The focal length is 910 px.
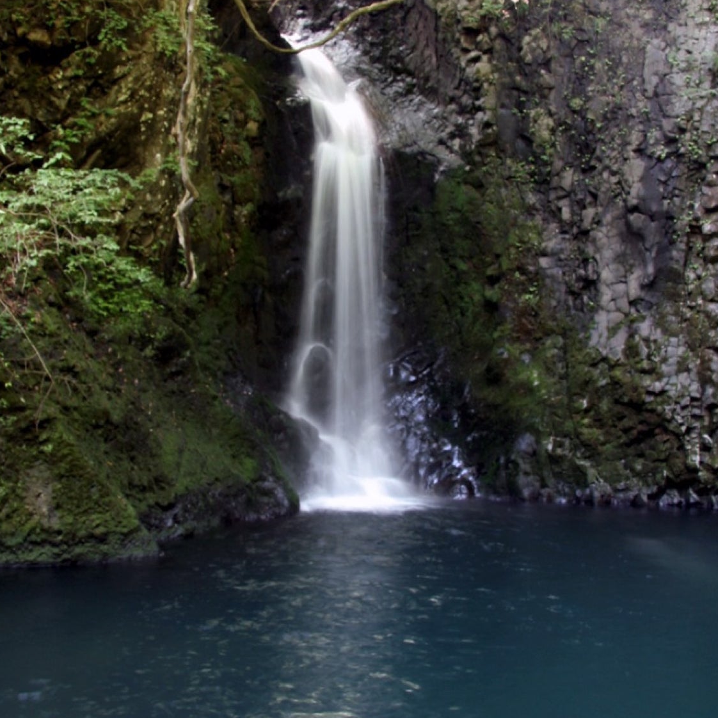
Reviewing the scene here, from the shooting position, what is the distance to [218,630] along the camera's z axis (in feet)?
22.1

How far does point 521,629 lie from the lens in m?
7.03

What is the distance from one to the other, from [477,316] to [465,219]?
1.65 meters

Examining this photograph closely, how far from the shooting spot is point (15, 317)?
808 centimetres

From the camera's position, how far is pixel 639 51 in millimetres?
14741

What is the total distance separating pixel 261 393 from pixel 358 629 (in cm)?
539

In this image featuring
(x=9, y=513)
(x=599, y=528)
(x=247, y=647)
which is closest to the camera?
(x=247, y=647)

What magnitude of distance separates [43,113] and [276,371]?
481cm

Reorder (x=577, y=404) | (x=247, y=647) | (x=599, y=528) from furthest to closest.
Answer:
(x=577, y=404) → (x=599, y=528) → (x=247, y=647)

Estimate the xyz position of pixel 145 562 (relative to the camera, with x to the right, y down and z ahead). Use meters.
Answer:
(-1.95, 1.86, 8.39)

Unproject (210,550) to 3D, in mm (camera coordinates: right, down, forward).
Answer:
(-1465, 1890, 9080)

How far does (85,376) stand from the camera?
29.7ft

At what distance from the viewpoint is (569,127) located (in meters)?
14.7

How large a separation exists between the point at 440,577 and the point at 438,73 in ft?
34.3

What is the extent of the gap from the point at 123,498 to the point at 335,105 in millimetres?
9001

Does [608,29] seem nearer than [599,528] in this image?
No

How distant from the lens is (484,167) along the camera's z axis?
48.9 ft

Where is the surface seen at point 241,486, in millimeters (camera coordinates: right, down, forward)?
(-1333, 1443, 10409)

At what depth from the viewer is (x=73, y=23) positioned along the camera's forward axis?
10225 mm

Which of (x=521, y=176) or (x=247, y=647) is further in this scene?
(x=521, y=176)

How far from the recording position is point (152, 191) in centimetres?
1050

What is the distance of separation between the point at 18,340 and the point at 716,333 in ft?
30.8

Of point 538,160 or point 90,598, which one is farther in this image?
point 538,160
